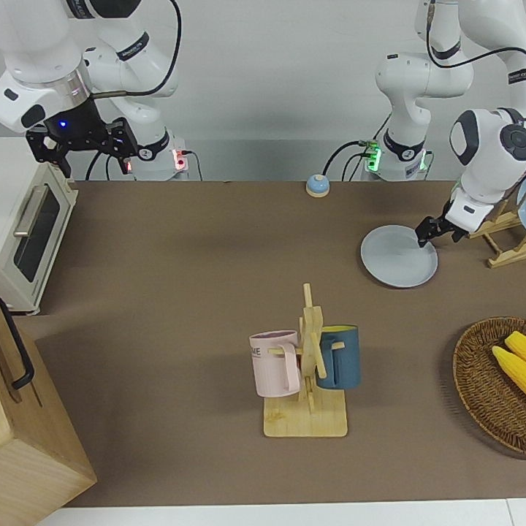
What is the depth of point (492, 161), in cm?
80.4
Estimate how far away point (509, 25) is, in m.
0.82
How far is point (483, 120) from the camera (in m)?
0.84
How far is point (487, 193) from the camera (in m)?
0.86
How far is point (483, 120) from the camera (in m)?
0.84
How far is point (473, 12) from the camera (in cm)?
82.6
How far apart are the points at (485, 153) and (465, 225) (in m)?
0.14
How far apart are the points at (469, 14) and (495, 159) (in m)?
0.28
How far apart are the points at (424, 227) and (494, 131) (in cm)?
26.1
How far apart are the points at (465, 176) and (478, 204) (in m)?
0.06
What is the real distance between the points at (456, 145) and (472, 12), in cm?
23.7
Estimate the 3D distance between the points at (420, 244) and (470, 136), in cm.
29.2
